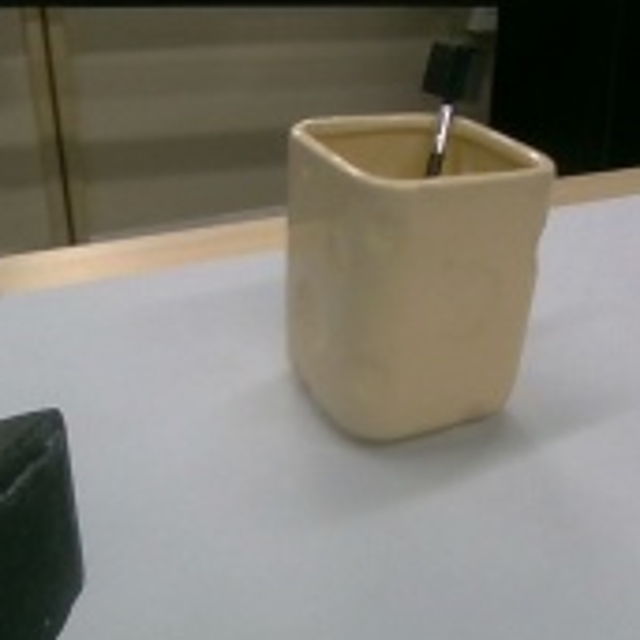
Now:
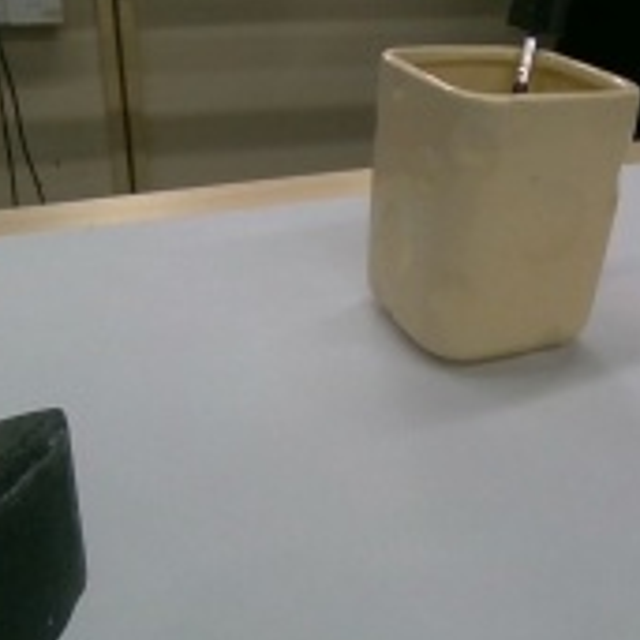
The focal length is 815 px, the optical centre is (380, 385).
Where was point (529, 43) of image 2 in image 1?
[445, 110]
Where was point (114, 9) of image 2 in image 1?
[44, 34]
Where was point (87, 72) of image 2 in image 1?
[18, 99]
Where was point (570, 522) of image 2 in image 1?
[491, 624]
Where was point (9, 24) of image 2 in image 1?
out of view
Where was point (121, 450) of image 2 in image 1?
hidden
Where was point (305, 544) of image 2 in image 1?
out of view
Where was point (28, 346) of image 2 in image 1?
out of view
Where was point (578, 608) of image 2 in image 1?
out of view
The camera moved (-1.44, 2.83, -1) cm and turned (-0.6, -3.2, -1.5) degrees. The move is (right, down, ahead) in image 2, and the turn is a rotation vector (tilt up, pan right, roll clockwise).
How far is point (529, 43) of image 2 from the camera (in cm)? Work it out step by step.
Same point in image 1: (445, 110)
Lens distortion: small
With the camera's turn undone = (445, 110) rotated by (0.6, 3.2, 1.5) degrees = (499, 101)
Disparity in y = 101 - 43 = 58 px
Pixels from centre = 101 - 385 = -284 px
Depth = (focal length * move down - pixels from centre * move ahead) / disparity = (815 * 2.83 - (-284) * (-1)) / 58 = (2306.45 - 284) / 58 = 2022.45 / 58 = 34.9 cm
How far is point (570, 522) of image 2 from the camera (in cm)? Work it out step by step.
Same point in image 1: (491, 624)
Lens distortion: small
With the camera's turn undone = (491, 624) rotated by (0.6, 3.2, 1.5) degrees = (531, 620)
Disparity in y = 620 - 522 = 98 px
Pixels from centre = 620 - 385 = 235 px
Depth = (focal length * move down - pixels from centre * move ahead) / disparity = (815 * 2.83 - 235 * (-1)) / 98 = (2306.45 - (-235)) / 98 = 2541.45 / 98 = 25.9 cm
